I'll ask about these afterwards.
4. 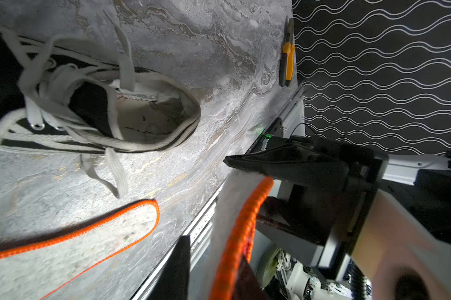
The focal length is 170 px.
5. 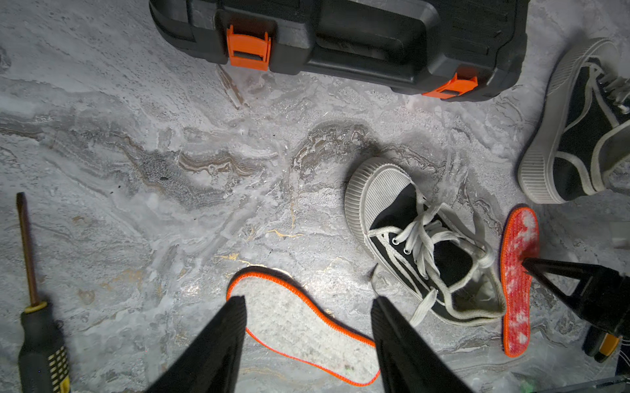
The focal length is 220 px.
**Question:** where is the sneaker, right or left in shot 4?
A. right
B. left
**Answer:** B

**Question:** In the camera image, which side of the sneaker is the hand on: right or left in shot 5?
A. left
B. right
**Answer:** A

